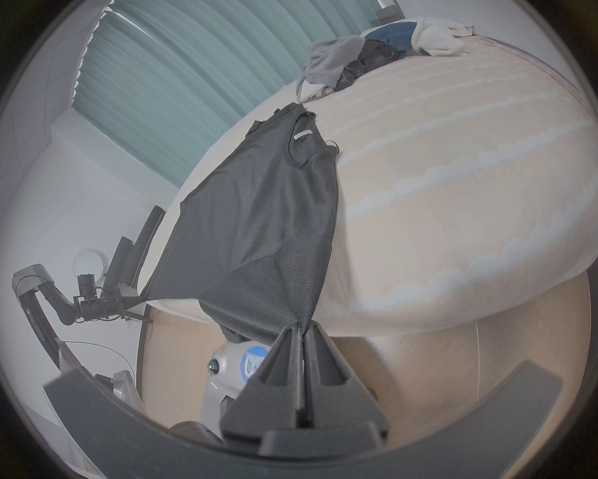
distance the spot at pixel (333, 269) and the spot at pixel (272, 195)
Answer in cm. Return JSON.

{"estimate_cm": 13.4}

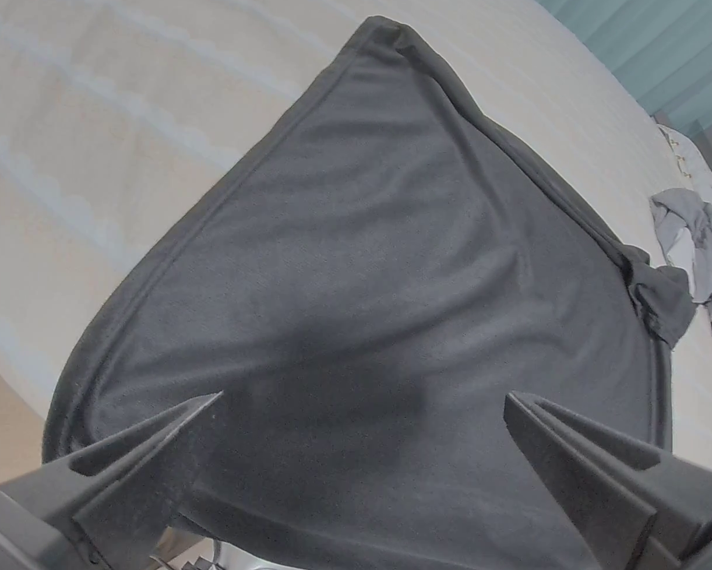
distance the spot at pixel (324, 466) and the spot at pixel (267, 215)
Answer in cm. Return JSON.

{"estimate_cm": 13.5}

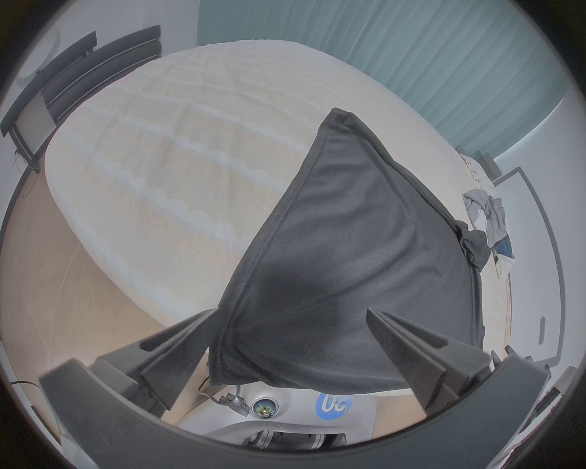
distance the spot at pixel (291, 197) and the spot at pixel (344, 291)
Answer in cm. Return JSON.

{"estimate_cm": 11.3}

